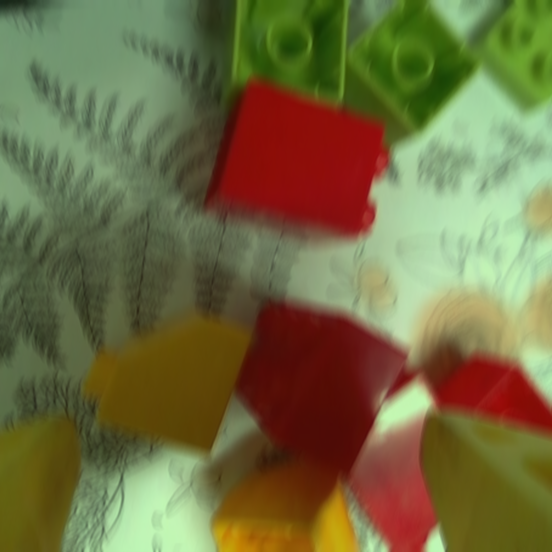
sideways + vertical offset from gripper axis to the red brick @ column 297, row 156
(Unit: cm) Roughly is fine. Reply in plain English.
1 cm to the right and 4 cm up to line up with the red brick @ column 297, row 156.
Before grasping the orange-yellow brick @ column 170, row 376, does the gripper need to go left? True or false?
True
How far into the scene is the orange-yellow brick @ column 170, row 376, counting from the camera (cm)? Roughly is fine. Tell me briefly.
Close to 11 cm.
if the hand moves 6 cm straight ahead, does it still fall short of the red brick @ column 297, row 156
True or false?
False
